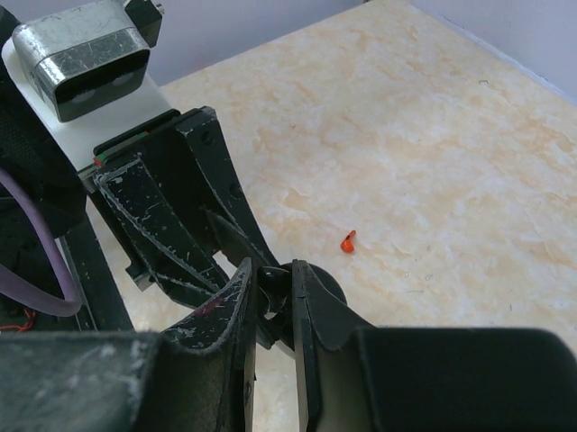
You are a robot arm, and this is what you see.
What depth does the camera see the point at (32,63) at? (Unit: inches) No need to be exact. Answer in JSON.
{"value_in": 5}
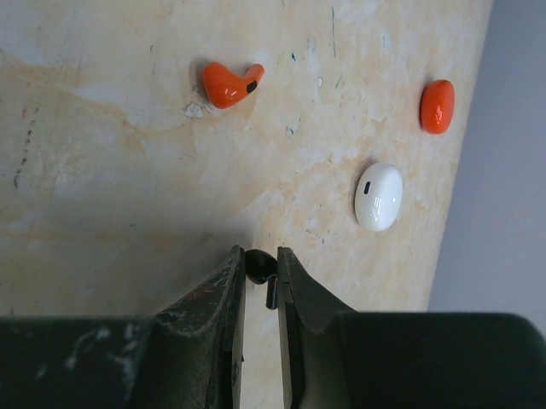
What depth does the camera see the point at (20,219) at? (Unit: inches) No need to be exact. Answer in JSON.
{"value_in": 3}
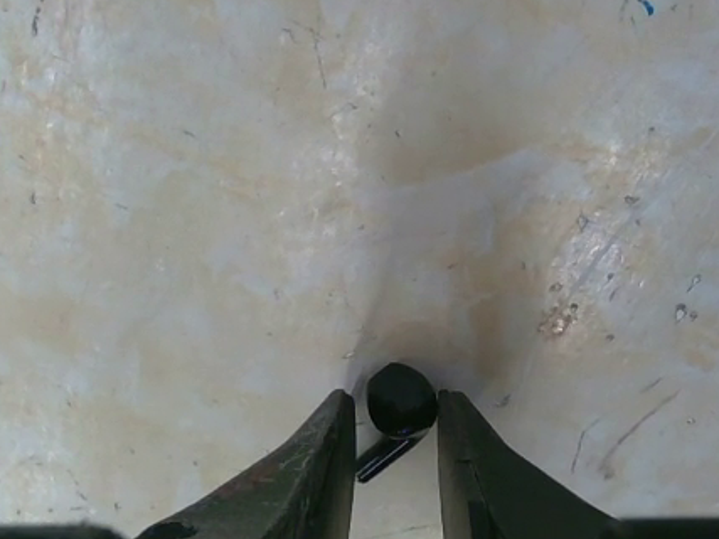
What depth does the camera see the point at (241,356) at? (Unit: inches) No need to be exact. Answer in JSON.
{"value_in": 6}
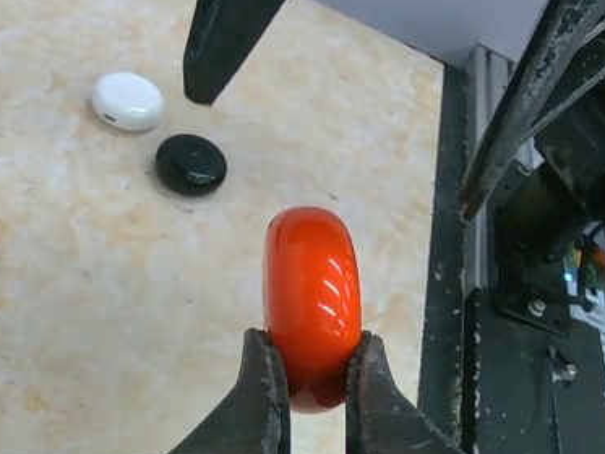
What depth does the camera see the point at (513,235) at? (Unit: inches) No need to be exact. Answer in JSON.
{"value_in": 21}
